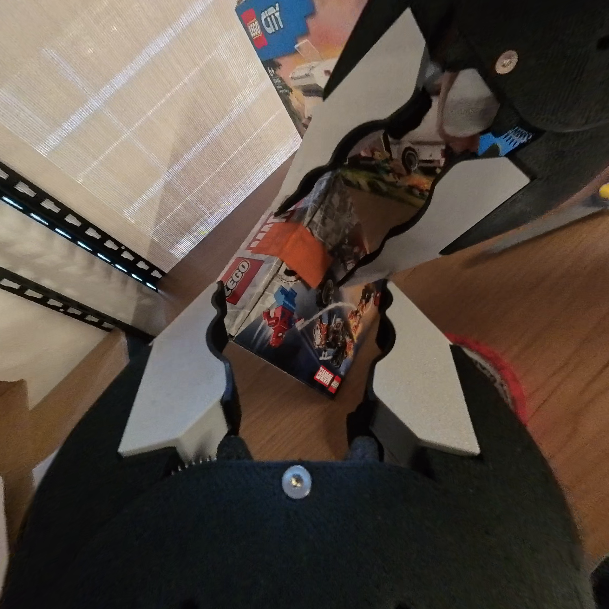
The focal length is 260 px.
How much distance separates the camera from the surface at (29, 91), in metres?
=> 0.326
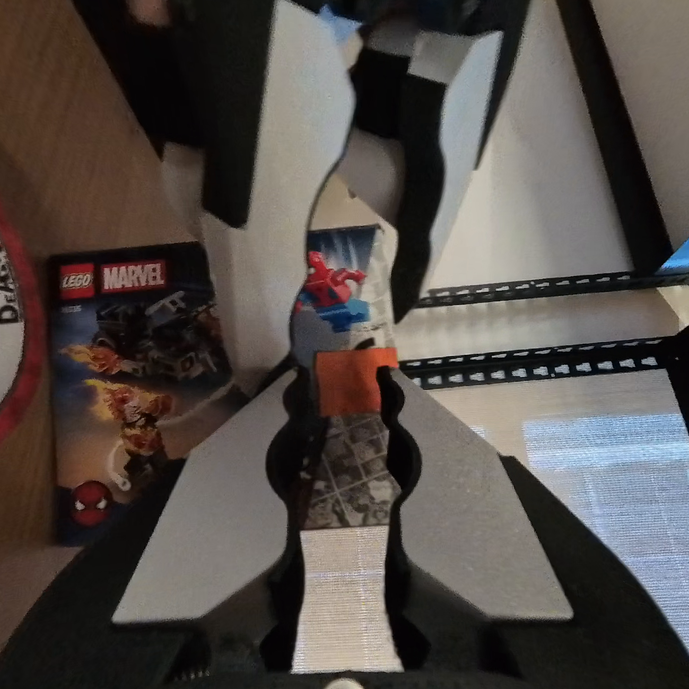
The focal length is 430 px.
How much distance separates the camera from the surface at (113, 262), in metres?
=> 0.189
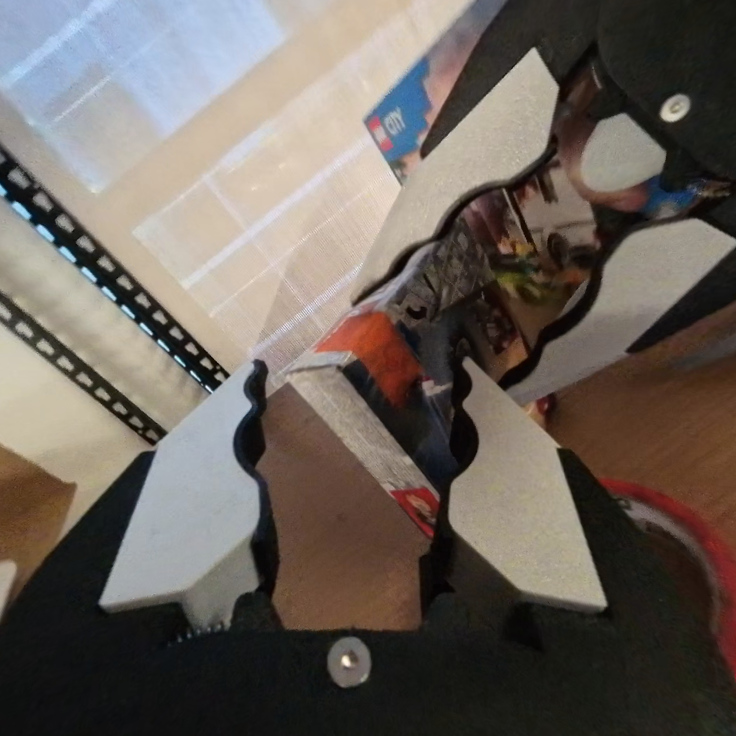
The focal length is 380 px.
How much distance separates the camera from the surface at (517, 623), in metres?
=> 0.060
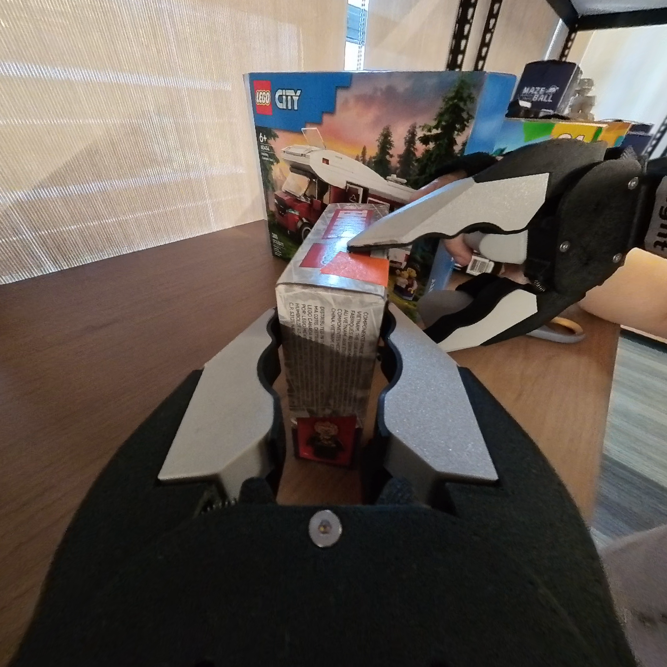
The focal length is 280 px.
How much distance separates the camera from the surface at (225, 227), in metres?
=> 0.542
